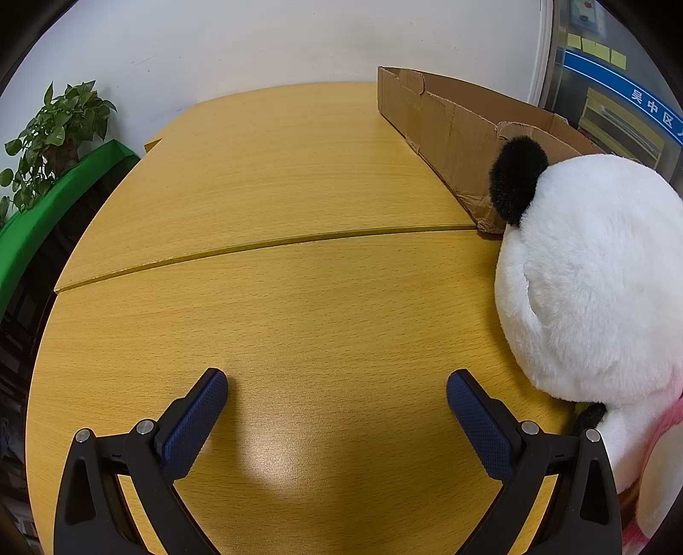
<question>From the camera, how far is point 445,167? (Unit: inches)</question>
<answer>8.2 in, roughly.</answer>
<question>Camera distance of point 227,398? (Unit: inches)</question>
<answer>About 4.4 in from the camera.</answer>
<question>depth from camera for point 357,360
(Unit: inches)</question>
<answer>Roughly 4.9 in from the viewpoint.</answer>
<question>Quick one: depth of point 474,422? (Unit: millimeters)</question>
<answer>Its depth is about 80 mm.</answer>
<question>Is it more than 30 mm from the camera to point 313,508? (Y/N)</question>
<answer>Y</answer>
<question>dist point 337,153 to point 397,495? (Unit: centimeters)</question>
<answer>It comes to 29.8 cm.</answer>
